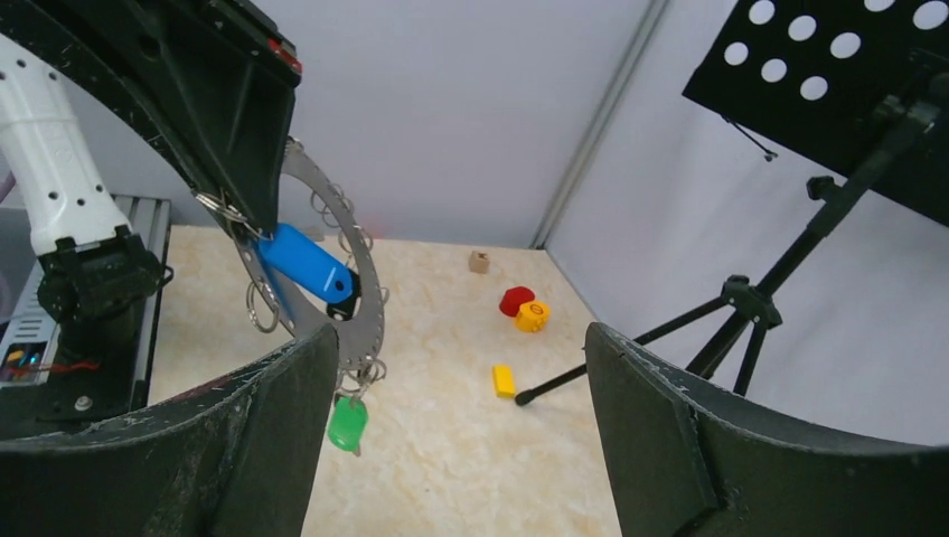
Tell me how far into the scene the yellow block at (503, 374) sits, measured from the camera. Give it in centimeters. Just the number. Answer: 70.1
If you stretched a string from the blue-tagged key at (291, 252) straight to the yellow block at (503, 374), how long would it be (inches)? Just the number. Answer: 20.9
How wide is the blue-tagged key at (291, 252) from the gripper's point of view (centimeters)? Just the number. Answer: 1.8
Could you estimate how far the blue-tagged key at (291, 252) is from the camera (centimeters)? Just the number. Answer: 20.9
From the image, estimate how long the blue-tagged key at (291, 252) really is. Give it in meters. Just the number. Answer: 0.043
